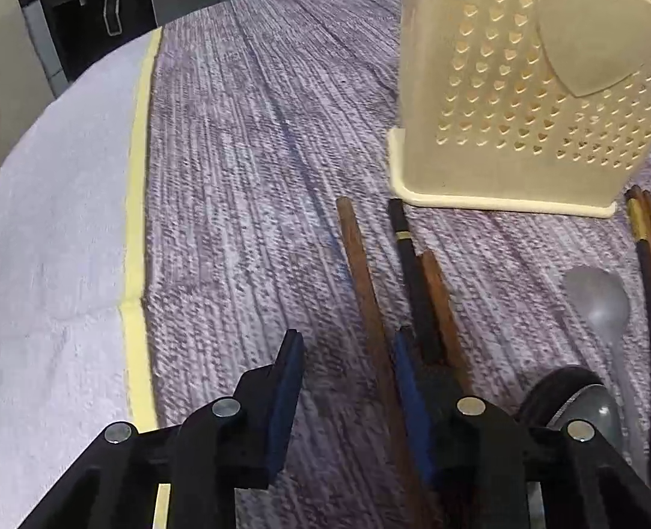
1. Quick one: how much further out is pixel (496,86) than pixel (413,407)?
25 millimeters
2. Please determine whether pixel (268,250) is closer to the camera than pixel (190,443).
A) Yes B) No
B)
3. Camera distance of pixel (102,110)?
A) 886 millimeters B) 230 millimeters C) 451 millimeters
B)
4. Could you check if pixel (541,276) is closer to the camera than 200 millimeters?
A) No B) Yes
B)
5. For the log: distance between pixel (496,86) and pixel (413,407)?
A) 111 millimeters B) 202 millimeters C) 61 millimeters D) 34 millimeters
A)
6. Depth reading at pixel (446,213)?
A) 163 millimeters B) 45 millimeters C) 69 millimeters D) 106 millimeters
A)
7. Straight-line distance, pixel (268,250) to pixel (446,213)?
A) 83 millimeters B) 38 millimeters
A)
